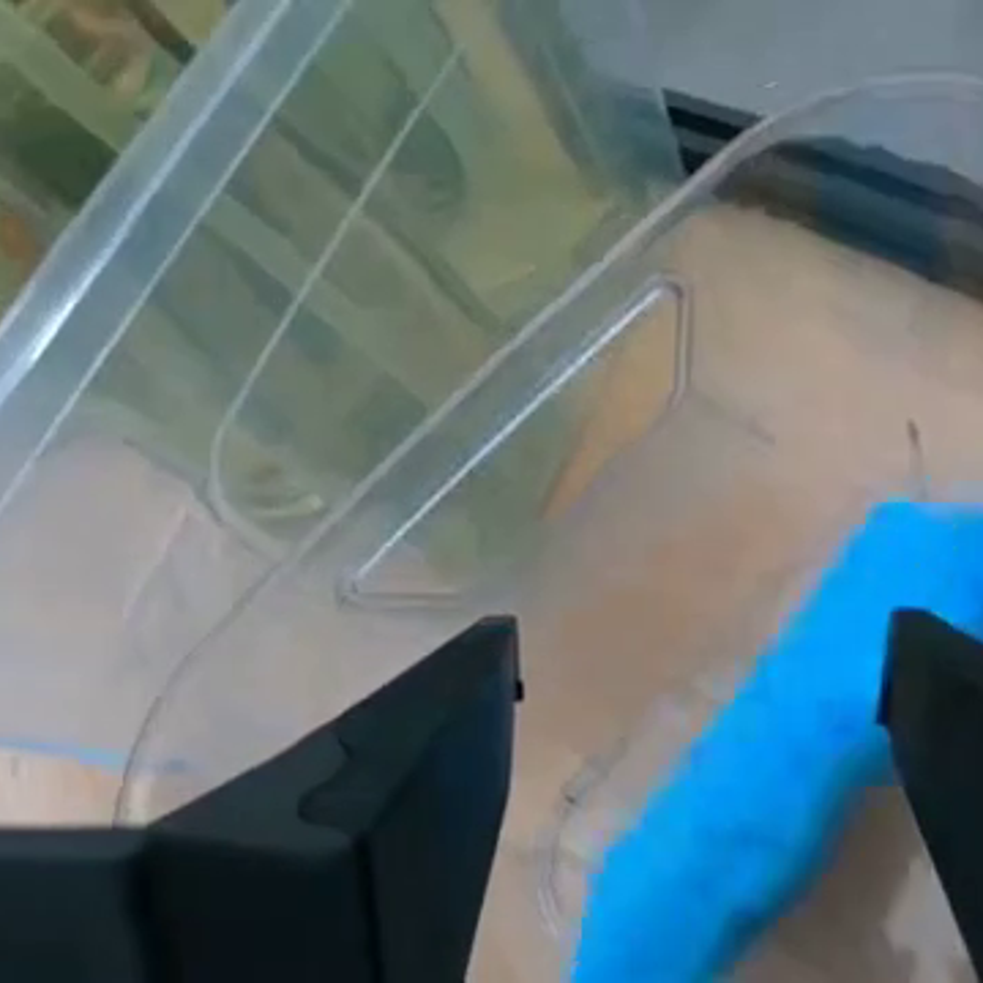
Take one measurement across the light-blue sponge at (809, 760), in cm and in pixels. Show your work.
True size: about 3.0 cm
Endpoints: (733, 698), (853, 796)
Size in the image = sqrt((853 - 733)^2 + (796 - 698)^2) = 155 px
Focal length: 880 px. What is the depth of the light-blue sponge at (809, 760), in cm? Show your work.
Depth = focal length * true size / size in the image = 880 * 3.0 / 155 = 17.0 cm
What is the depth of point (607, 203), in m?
0.25
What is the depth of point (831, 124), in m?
0.26
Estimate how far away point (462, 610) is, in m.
0.25
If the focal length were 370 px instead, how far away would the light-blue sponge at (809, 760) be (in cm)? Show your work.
Depth = focal length * true size / size in the image = 370 * 3.0 / 155 = 7.2 cm
